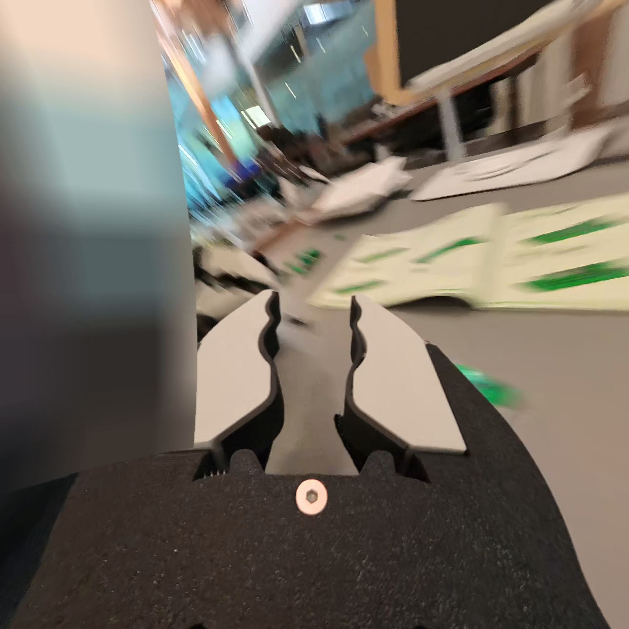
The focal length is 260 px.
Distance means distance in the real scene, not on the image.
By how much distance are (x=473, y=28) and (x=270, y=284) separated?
0.454 metres

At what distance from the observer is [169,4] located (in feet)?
11.617

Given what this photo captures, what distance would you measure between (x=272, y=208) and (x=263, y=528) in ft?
2.670

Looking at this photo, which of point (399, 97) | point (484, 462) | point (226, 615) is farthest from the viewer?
point (399, 97)

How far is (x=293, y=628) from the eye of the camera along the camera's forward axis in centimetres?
3.6

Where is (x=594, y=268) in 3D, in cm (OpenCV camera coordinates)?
(22.0, -3.6, 20.7)

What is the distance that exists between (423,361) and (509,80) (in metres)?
2.127

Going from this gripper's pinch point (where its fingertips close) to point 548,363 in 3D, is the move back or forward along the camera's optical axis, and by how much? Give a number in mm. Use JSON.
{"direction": "forward", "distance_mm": 24}

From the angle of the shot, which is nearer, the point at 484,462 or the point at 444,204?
the point at 484,462

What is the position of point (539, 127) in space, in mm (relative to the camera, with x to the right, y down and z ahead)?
(2302, -1919, 2705)

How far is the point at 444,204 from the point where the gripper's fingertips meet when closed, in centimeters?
38.6

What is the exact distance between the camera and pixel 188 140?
4.707 m

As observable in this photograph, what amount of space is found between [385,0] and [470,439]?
639mm

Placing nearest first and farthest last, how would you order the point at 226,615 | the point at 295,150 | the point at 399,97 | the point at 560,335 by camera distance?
1. the point at 226,615
2. the point at 560,335
3. the point at 399,97
4. the point at 295,150

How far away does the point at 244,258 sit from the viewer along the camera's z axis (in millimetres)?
216

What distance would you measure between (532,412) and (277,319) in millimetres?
152

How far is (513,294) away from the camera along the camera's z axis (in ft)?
0.716

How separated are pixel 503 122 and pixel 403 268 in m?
4.017

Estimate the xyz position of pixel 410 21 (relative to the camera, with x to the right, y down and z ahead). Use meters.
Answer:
(0.145, -0.444, 0.400)

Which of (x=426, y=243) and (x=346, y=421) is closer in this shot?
(x=346, y=421)

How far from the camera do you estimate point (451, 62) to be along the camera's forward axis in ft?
1.218

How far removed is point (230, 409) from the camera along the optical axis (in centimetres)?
7.0

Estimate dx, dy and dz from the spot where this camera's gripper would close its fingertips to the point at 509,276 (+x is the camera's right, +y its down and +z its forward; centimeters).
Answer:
(17.6, -2.5, 9.5)

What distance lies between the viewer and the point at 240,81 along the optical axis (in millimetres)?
4666

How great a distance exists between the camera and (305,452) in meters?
0.181

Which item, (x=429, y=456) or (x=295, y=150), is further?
(x=295, y=150)

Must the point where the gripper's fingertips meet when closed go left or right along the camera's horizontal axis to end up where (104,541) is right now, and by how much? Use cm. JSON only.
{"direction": "left", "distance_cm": 3.7}
